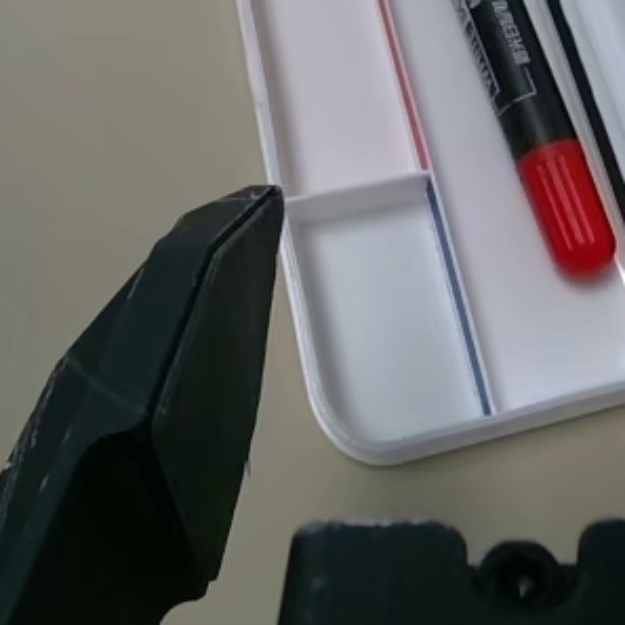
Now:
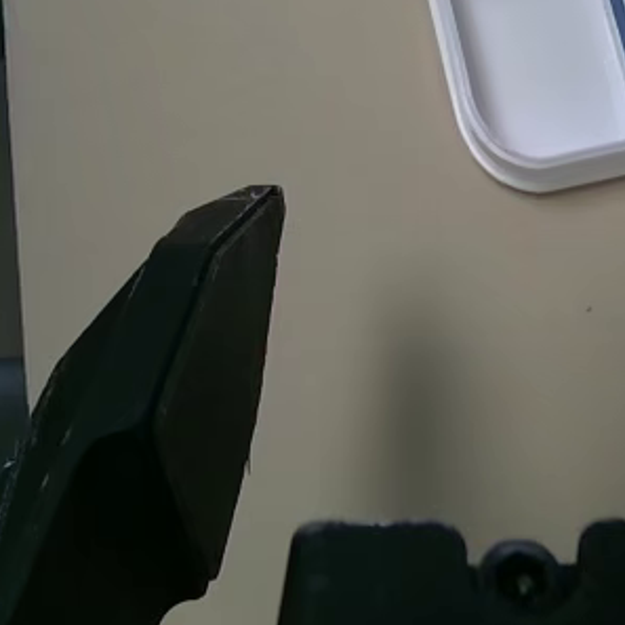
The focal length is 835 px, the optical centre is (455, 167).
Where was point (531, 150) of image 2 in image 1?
[379, 433]
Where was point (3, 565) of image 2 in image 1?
on the gripper
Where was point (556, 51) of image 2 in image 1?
[403, 331]
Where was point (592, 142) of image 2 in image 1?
[434, 418]
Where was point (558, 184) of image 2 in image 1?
[404, 459]
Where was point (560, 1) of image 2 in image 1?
[407, 282]
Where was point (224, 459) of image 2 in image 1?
on the gripper
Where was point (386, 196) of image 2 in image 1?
hidden
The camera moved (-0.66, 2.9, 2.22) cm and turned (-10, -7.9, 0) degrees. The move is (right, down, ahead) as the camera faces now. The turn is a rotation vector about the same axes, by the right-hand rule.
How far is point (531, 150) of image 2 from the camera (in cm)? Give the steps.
Same point in image 1: (379, 433)
Lens distortion: small
With the camera's turn undone = (379, 433) rotated by (10, 7.9, 0) degrees = (495, 279)
Shift in y = 279 - 150 = 129 px
Pixels from centre = 279 - 167 = 112 px
Depth = (focal length * move down - pixels from centre * move ahead) / shift = (835 * 2.9 - 112 * 2.22) / 129 = (2421.5 - 248.64) / 129 = 2172.86 / 129 = 16.8 cm
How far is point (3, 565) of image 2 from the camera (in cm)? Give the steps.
Same point in image 1: it moves with the camera, so can't triangulate
Depth ~ 6.4 cm
